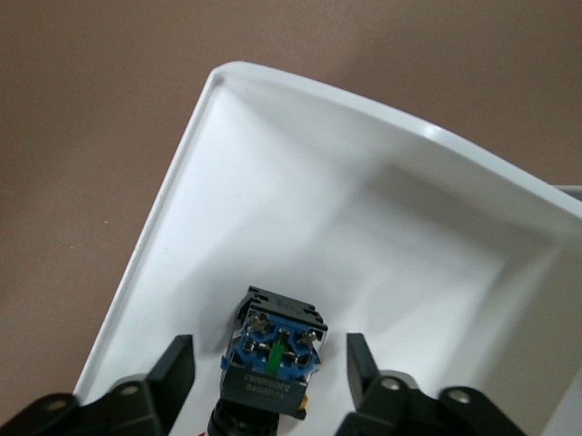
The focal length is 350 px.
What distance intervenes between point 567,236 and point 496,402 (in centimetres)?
8.1

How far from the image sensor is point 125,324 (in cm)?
15.1

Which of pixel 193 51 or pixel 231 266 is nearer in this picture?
pixel 231 266

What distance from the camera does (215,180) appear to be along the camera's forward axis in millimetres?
147

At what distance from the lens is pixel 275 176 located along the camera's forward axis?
152mm

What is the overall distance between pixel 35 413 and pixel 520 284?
191 millimetres

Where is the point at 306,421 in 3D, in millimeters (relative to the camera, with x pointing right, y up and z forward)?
(7, -98, 170)

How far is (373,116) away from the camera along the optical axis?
10.5 cm

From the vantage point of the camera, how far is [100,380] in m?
0.15

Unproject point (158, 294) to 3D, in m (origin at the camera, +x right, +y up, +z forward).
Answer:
(-0.058, -0.032, 0.151)

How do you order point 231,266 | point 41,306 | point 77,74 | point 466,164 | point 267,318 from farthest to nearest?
point 41,306 → point 77,74 → point 231,266 → point 267,318 → point 466,164

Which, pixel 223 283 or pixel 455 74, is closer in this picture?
pixel 223 283

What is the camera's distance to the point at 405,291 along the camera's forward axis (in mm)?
167

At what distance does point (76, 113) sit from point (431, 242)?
0.27 m

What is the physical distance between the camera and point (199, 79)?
0.28 meters

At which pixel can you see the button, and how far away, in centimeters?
(272, 351), 13.2 centimeters

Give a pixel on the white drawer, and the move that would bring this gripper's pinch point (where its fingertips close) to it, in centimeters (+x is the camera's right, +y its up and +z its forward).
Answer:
[300, 209], offset (1.4, 6.4, -0.7)

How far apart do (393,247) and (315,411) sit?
88mm

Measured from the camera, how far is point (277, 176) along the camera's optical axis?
15.3 centimetres
